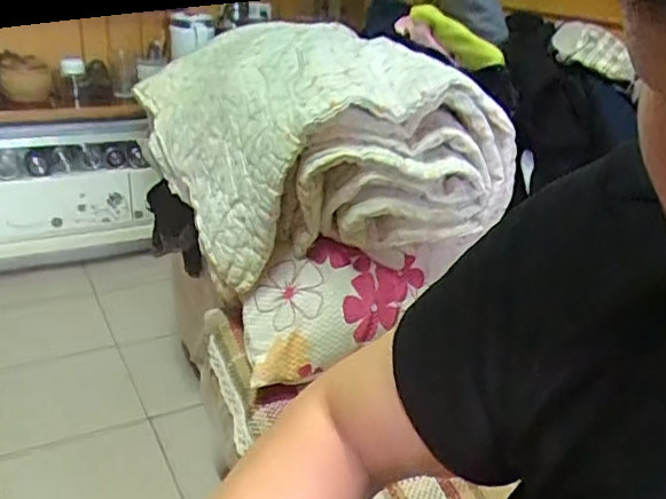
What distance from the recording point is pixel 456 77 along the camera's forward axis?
2.782 feet

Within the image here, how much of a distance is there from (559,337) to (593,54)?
0.872 m

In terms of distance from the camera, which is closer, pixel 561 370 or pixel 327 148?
pixel 561 370

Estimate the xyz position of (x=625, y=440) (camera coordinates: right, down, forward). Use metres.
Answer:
(0.114, 0.074, 0.249)

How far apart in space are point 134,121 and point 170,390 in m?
0.772

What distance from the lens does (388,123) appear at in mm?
859

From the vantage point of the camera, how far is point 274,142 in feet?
2.705

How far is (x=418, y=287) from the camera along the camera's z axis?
987 millimetres

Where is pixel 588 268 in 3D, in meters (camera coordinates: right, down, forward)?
(0.107, 0.008, 0.268)

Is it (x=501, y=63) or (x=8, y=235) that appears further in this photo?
(x=8, y=235)

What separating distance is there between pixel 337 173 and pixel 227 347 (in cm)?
31.9

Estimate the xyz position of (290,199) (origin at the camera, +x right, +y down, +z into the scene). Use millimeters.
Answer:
(-57, -67, 865)

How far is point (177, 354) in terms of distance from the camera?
1648 millimetres

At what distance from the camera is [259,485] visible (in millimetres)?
429

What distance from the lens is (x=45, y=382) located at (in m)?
1.401

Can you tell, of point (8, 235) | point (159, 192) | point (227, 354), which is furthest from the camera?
point (8, 235)

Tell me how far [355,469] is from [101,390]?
1.153 m

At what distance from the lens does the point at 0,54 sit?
5.513 feet

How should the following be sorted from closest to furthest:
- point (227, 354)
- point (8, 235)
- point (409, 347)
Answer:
point (409, 347) → point (227, 354) → point (8, 235)

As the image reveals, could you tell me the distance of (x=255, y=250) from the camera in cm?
90.9

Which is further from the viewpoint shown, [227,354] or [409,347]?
[227,354]

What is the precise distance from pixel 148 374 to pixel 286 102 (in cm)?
95.4

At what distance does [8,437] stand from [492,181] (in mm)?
1083
